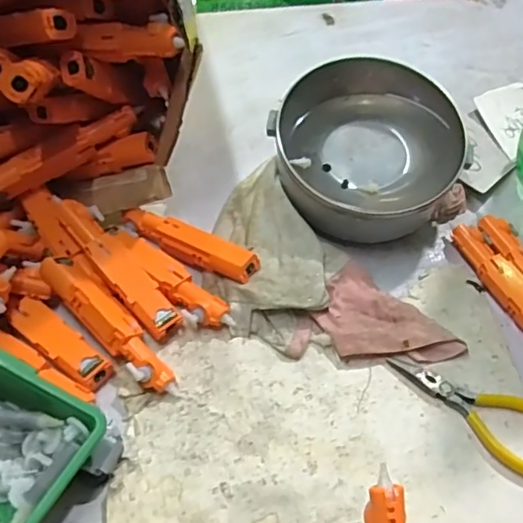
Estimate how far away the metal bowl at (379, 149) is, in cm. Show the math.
Endpoints: (267, 135), (466, 135)
Real size ≈ 16.0 cm
Apparent size = 466 - 267 = 199 px
Focal length ≈ 590 px
Distance from the camera = focal length * real size / apparent size = 590 * 16.0 / 199 = 47.4 cm
